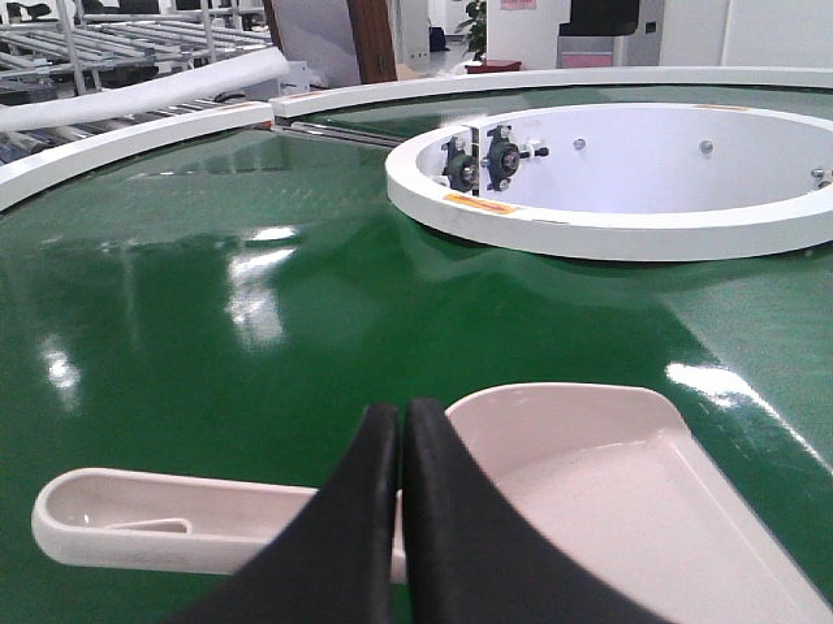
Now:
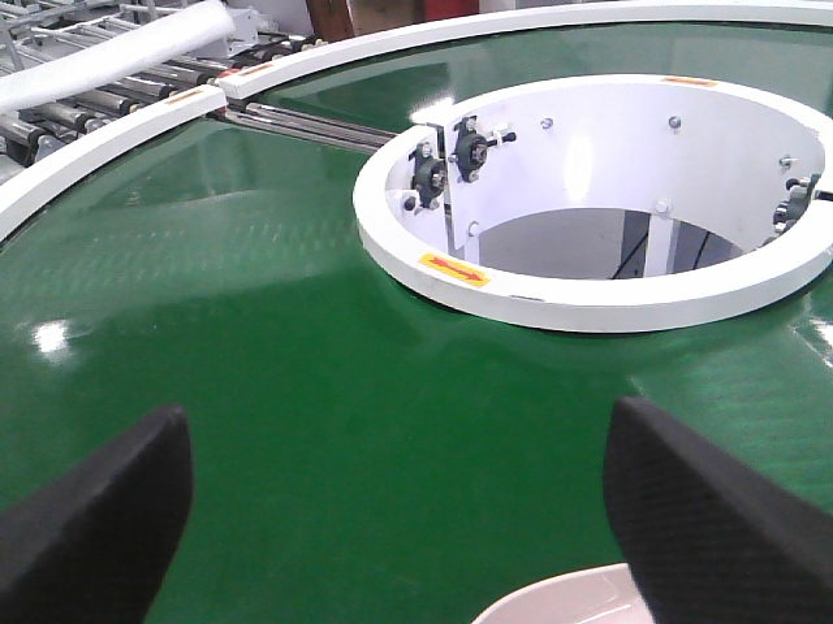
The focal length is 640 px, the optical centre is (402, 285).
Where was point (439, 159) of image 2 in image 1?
[471, 155]
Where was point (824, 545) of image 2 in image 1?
on the gripper
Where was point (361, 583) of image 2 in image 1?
[357, 417]
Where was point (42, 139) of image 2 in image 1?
hidden
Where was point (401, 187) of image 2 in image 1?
[433, 172]
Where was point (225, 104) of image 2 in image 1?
[272, 119]
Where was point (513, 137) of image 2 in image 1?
[545, 152]
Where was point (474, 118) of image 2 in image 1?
[508, 128]
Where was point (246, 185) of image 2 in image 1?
[283, 168]
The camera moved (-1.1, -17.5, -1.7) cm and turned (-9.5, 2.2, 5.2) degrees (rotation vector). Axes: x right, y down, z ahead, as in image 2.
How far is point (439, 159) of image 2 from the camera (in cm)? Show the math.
In image 1: (471, 155)
Lens distortion: small
With the camera's turn undone = (471, 155) rotated by (9.5, -2.2, -5.2) degrees = (431, 35)
Shift in y = 35 − 159 = -124 px
Pixels from centre = 35 − 285 = -250 px
Depth = (focal length × move down − pixels from centre × move ahead) / shift = (640 × (-17.5) − (-250) × (-1.7)) / (-124) = (-11200 − 425) / (-124) = -11625 / (-124) = 93.8 cm
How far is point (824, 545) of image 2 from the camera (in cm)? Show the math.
In image 1: it moves with the camera, so can't triangulate
Estimated depth ≈ 7.3 cm
